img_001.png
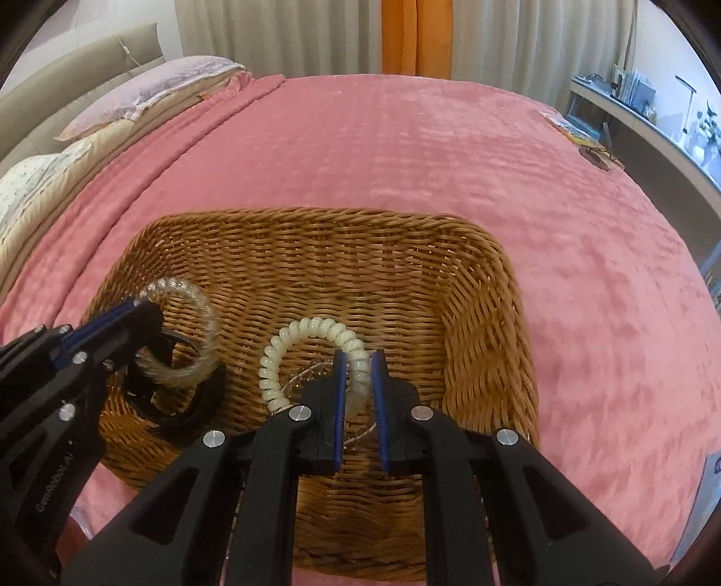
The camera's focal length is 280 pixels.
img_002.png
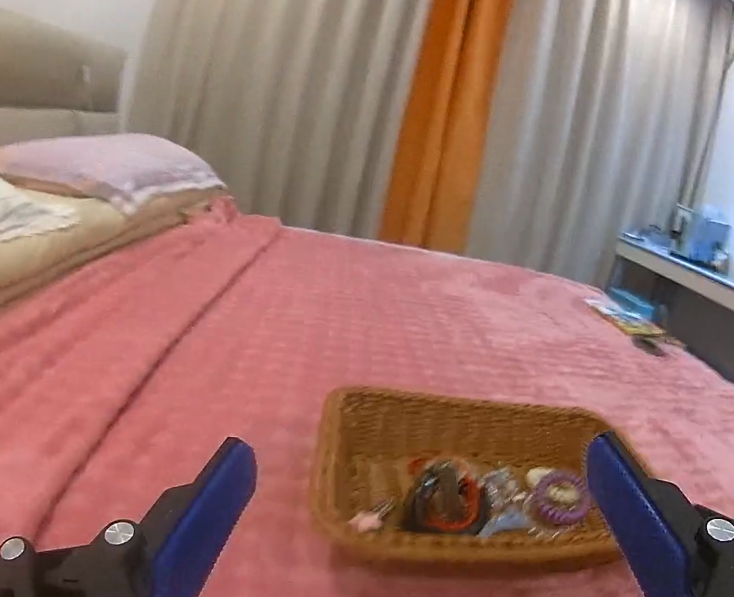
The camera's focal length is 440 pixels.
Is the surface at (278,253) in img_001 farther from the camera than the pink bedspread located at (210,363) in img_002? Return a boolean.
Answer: False
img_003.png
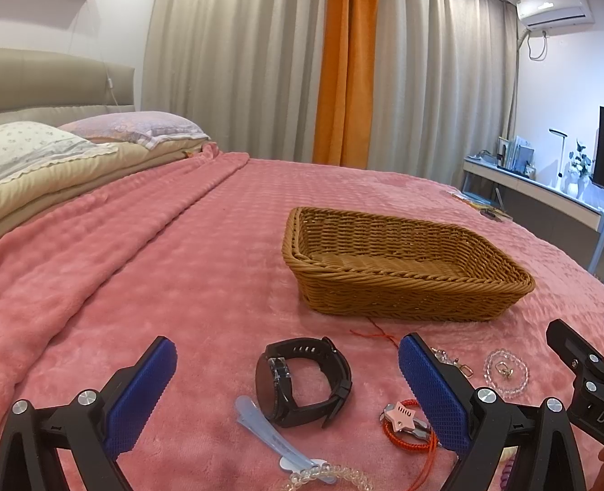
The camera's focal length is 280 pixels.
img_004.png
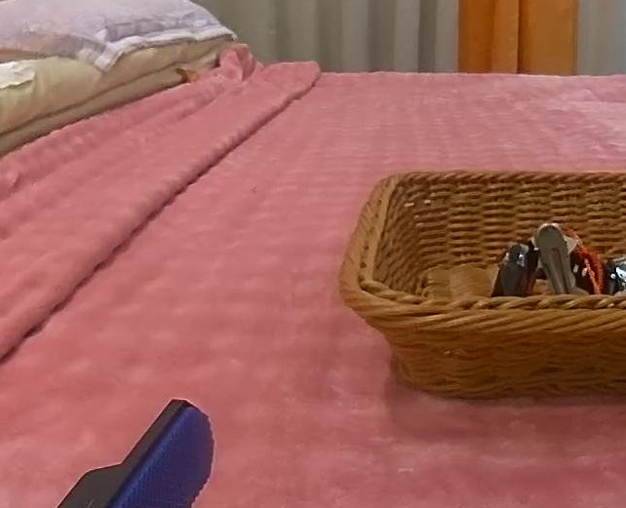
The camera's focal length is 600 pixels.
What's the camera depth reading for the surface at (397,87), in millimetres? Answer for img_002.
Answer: Approx. 1824 millimetres.
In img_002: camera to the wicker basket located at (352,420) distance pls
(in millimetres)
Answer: Approx. 382 millimetres.
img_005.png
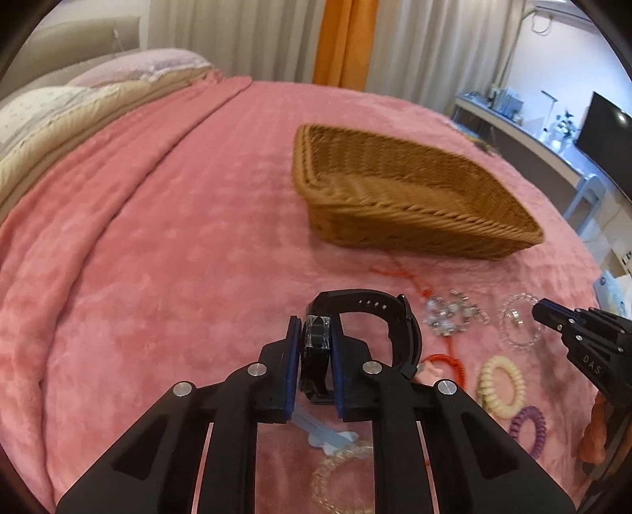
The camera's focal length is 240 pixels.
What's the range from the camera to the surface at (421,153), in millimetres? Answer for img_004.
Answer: Approx. 666 millimetres.
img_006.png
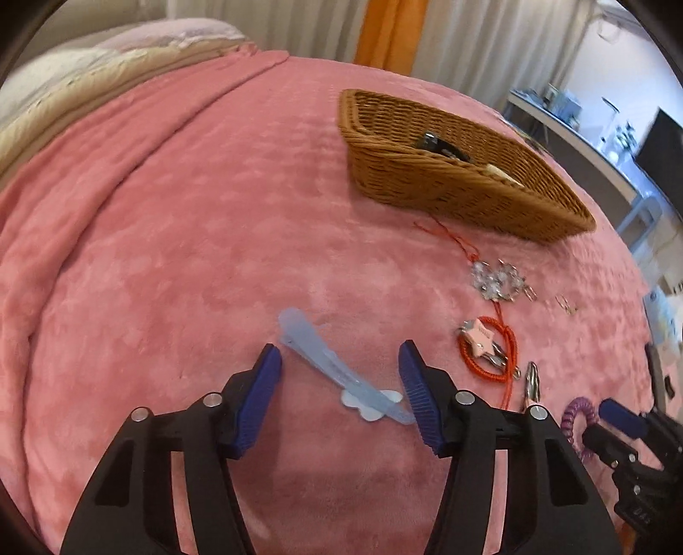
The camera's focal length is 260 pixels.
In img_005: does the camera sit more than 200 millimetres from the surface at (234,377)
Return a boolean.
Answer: False
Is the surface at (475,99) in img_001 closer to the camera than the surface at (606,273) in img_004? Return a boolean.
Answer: False
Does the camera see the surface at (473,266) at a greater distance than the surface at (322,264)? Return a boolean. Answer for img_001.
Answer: False
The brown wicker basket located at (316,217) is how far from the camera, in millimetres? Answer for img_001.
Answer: Approx. 173 millimetres.
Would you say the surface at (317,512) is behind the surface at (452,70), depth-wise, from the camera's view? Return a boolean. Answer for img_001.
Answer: False
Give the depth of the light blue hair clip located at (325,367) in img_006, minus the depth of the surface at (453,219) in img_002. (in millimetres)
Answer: -1914 millimetres.
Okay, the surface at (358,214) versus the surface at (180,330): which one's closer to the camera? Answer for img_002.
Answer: The surface at (180,330).
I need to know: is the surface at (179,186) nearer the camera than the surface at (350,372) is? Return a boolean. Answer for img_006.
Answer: False
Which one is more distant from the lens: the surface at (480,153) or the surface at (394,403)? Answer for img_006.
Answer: The surface at (480,153).
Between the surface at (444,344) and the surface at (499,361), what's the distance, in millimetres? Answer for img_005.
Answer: Approx. 54 millimetres.
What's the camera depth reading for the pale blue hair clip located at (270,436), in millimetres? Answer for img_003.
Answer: Approx. 135 millimetres.
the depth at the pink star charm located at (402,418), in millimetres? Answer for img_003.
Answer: Approx. 145 millimetres.
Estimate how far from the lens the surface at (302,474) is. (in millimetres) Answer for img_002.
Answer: Approx. 348 millimetres.
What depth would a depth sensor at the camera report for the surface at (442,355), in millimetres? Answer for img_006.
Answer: Approx. 130 millimetres.
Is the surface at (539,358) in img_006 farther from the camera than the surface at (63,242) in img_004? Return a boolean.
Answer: False
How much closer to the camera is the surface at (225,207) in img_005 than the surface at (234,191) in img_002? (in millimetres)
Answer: 1730 millimetres.
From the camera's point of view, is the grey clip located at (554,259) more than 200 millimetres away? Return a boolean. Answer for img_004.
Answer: True
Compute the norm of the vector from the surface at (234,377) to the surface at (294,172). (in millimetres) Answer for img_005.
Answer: Approx. 149 millimetres.
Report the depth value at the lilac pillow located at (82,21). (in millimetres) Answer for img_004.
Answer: Approx. 830 millimetres.
